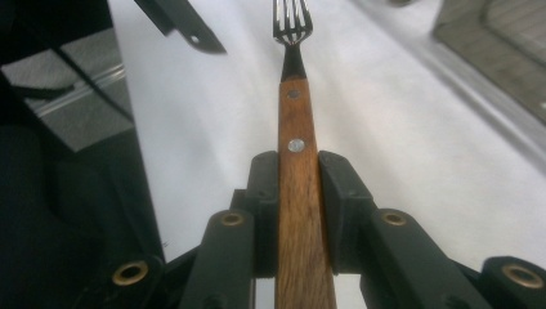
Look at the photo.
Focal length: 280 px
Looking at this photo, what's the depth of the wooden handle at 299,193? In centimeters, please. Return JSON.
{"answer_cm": 8.0}
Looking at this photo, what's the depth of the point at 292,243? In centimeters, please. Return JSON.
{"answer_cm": 7.1}
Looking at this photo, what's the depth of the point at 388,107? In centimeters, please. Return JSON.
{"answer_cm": 19.3}
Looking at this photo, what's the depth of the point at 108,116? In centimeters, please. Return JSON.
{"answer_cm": 109.8}
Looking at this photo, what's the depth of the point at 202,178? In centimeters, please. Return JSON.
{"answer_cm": 19.0}
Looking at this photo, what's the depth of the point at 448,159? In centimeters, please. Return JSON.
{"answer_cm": 17.0}
